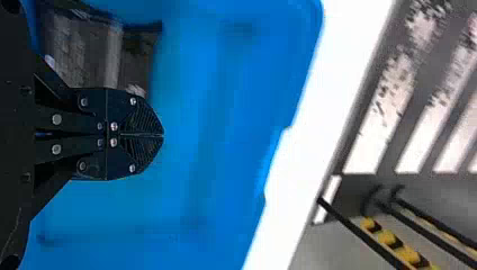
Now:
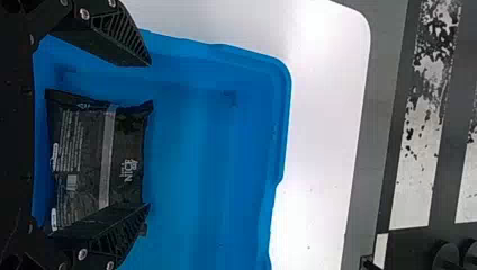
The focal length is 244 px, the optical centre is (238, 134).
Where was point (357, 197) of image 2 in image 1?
hidden
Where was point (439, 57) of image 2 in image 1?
[431, 16]
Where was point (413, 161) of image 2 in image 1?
[379, 117]
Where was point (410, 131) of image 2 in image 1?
[383, 87]
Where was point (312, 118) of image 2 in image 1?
[321, 64]
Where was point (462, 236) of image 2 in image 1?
[397, 183]
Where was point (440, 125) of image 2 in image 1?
[412, 87]
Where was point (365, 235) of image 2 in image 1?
hidden
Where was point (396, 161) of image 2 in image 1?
[362, 114]
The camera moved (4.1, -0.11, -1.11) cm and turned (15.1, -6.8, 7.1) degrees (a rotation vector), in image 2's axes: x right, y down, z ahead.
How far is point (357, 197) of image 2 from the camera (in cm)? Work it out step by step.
In image 1: hidden, so can't triangulate
Estimated depth: about 143.5 cm
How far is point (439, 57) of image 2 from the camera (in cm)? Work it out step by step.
In image 1: (431, 16)
Lens distortion: small
Without the rotation = (431, 16) rotated by (-15.1, 6.8, -7.1) degrees = (446, 57)
Shift in x = 446 - 439 = 7 px, too small to triangulate
Estimated depth: about 160.3 cm
